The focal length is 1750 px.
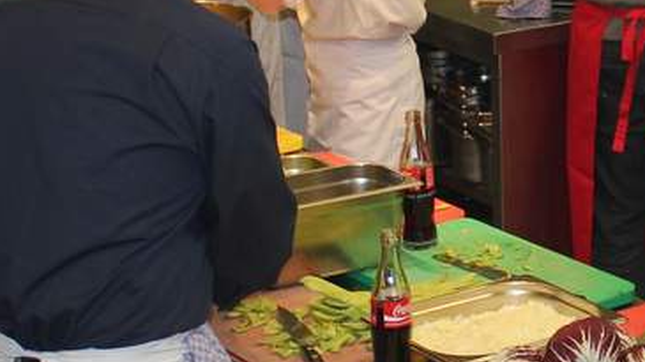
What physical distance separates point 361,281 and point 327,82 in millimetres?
1133

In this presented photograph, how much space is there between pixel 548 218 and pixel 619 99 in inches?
23.6

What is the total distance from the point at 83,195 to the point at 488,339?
74 centimetres

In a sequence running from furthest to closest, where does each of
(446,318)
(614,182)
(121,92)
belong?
(614,182) → (446,318) → (121,92)

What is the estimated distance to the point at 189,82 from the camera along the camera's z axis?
240 cm

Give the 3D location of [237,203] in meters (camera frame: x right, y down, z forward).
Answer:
(-0.12, 0.03, 2.50)

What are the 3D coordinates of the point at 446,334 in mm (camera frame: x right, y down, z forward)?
(200, 248, 2820)

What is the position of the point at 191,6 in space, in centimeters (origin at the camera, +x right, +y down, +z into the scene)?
(-18, -25, 246)

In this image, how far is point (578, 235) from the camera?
15.8 feet

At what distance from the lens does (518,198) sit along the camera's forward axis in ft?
16.5

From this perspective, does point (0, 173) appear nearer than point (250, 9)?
Yes

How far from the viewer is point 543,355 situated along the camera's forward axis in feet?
8.24

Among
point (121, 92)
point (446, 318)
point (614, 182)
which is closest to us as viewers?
point (121, 92)

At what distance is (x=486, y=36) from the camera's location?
15.8ft

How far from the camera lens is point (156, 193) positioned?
2440 millimetres

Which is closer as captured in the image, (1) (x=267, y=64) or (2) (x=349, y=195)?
(2) (x=349, y=195)

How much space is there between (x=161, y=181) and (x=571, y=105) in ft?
8.11

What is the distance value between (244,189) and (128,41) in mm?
271

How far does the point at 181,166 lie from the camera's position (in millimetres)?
2456

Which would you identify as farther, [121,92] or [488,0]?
[488,0]

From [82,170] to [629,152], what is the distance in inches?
99.7

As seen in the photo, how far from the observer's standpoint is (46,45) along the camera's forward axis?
2.41 meters

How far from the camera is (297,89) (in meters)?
5.34
